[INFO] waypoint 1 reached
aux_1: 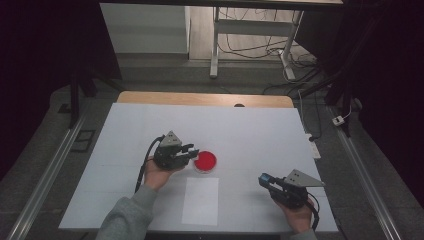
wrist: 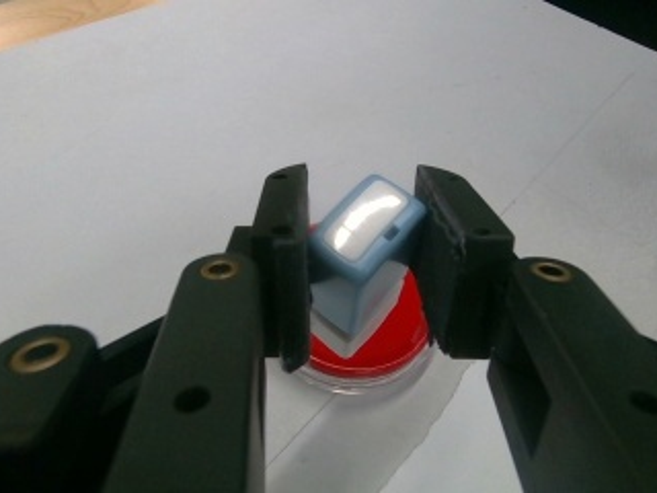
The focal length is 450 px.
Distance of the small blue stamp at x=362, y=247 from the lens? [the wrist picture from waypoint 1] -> Around 9.1 centimetres.
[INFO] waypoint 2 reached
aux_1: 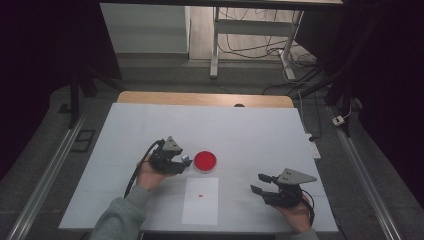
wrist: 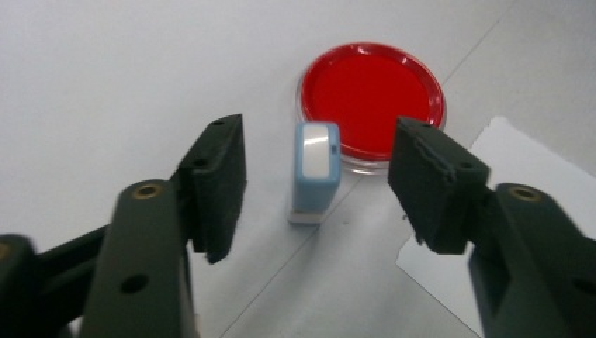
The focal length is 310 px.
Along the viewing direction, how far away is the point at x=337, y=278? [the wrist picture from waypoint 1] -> Close to 9.4 centimetres.
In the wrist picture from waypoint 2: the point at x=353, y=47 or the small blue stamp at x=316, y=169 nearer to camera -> Looks like the small blue stamp at x=316, y=169.
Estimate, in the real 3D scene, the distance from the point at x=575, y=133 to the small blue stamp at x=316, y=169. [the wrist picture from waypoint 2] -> It's about 16.3 centimetres.
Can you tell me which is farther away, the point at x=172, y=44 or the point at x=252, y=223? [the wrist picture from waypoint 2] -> The point at x=172, y=44 is farther.
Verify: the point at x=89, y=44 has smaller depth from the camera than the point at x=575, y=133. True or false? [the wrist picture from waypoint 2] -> False.
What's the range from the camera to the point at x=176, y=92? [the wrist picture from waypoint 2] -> I'd say 18.0 centimetres.
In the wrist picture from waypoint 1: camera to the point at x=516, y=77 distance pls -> 34.0 centimetres or so.
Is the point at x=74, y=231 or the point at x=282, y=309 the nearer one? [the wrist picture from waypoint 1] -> The nearer one is the point at x=282, y=309.
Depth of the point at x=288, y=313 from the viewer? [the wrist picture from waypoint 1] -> I'd say 8.1 centimetres.
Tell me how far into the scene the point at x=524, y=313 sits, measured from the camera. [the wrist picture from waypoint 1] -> Roughly 6.9 centimetres from the viewpoint.
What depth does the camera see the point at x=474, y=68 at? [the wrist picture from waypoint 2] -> Looks like 19.0 centimetres.
